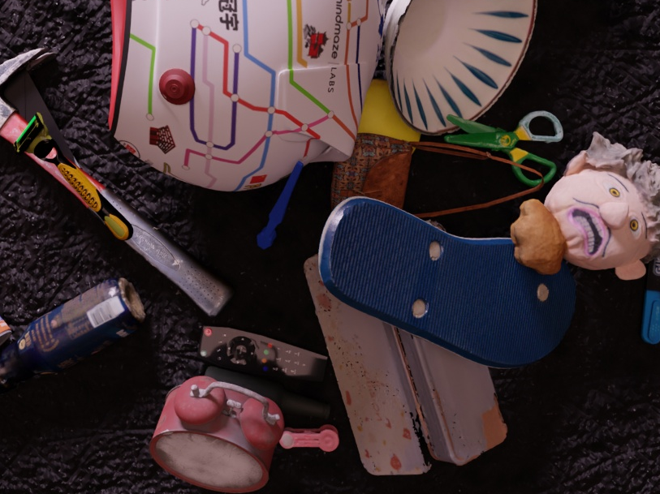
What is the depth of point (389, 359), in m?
0.652
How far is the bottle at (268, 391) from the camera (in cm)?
70.9
